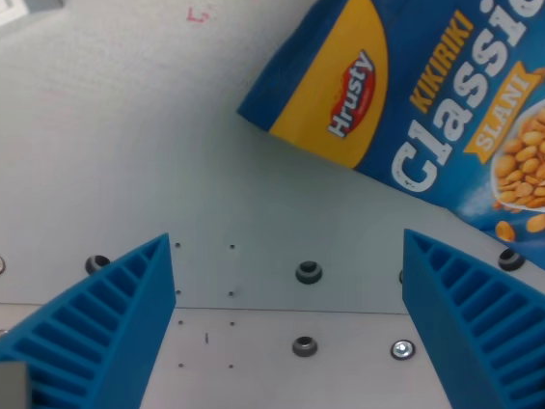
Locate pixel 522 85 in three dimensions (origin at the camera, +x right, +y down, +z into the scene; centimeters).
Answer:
(13.1, -6.2, 30.8)

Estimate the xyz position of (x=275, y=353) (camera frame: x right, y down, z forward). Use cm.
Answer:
(0.2, 10.7, 42.0)

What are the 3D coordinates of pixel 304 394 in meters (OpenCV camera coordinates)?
(0.024, 0.140, 0.433)

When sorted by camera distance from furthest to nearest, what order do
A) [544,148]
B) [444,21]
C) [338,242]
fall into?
[338,242]
[544,148]
[444,21]

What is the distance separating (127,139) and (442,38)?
0.189 metres

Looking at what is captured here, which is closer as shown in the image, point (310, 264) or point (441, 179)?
point (441, 179)

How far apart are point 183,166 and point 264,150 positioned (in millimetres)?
51

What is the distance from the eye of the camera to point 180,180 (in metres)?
0.369

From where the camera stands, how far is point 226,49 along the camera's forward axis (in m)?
0.337

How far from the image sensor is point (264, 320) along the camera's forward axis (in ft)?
1.342

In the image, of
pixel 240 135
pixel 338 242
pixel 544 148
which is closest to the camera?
pixel 544 148

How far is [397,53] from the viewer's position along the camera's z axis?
1.005ft

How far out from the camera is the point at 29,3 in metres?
0.293

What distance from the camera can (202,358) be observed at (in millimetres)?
421

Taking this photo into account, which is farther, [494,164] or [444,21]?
[494,164]

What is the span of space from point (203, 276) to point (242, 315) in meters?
0.041

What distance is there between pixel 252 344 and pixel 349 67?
210mm

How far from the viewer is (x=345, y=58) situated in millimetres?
307

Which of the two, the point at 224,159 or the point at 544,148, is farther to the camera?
the point at 224,159

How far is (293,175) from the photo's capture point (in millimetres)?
367

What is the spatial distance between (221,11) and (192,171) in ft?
0.318

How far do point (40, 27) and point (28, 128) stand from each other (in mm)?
61

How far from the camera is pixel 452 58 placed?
0.306 m
